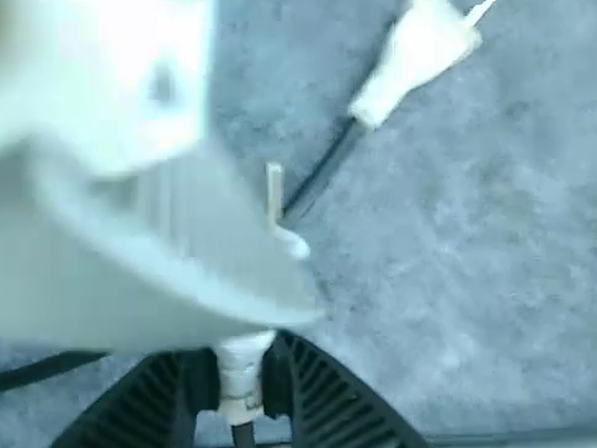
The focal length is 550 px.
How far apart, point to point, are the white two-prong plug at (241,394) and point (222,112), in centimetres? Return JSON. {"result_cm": 8.2}
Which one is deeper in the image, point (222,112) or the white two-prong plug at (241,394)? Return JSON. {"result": "point (222,112)"}
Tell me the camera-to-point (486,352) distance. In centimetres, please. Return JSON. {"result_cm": 15.8}
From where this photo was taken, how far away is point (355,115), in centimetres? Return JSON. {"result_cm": 16.4}
